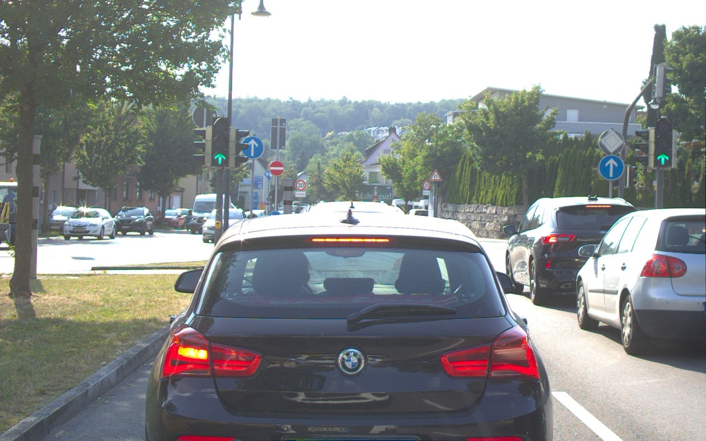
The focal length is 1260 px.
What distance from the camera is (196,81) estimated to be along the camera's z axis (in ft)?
63.2

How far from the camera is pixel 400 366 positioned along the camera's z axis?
4.80 m

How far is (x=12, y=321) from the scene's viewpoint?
1448 centimetres

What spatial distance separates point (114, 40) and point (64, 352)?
5.77 metres

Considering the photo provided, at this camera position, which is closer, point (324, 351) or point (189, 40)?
point (324, 351)

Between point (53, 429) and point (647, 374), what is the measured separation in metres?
5.80

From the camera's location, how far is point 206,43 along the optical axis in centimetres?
1674

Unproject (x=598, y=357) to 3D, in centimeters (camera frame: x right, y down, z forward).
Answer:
(246, 140, 1252)

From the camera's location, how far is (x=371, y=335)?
4908 mm

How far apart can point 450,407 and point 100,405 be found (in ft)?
16.1

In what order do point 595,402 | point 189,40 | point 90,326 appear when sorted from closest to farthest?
1. point 595,402
2. point 90,326
3. point 189,40

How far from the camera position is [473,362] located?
4886 millimetres

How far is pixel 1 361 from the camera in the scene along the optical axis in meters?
10.8

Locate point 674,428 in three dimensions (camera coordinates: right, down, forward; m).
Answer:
(2.22, 1.45, 8.63)

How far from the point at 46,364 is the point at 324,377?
20.3 feet

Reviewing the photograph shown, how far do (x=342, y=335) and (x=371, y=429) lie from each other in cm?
37

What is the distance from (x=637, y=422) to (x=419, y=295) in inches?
155

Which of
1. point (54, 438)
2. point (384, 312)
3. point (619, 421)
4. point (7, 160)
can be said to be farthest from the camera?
point (7, 160)

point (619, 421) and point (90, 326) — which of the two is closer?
point (619, 421)

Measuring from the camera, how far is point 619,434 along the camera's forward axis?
8379 mm

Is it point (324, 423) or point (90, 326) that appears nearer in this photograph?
point (324, 423)

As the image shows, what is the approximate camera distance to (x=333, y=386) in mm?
4895

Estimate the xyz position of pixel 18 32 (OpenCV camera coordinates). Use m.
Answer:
(-4.48, -2.47, 17.01)
